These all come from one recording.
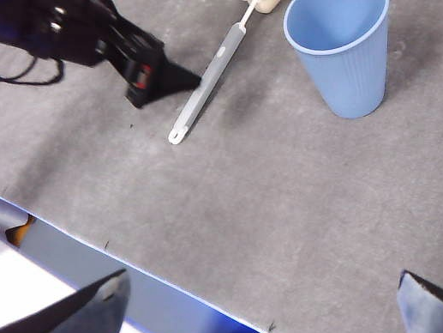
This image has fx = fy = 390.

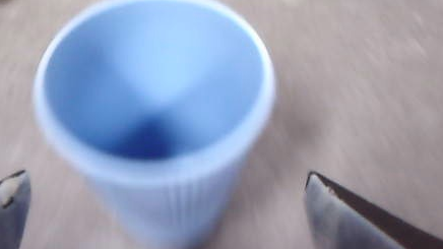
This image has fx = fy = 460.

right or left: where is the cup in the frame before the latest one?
right
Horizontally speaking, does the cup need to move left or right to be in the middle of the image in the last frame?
right
